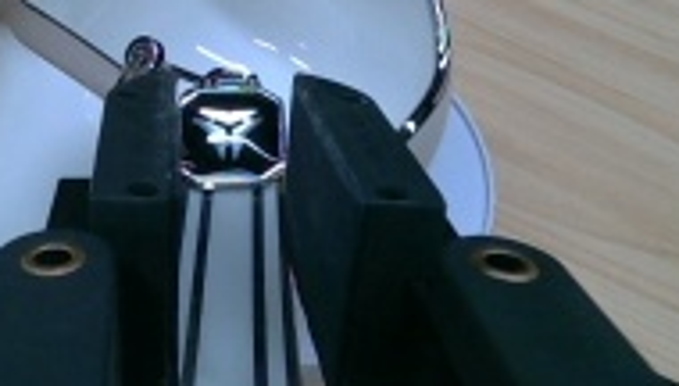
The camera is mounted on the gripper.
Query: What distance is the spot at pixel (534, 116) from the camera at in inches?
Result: Approx. 13.7 inches
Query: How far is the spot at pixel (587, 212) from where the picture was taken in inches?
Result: Approx. 12.7 inches
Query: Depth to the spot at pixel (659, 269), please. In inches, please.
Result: Approx. 12.3 inches
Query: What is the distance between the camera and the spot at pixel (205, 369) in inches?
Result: Approx. 3.3 inches
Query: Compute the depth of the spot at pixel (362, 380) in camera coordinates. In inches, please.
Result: Approx. 3.4 inches
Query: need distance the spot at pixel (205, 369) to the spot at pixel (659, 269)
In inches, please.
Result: Approx. 10.2 inches
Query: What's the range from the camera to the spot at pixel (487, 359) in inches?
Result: Approx. 2.6 inches
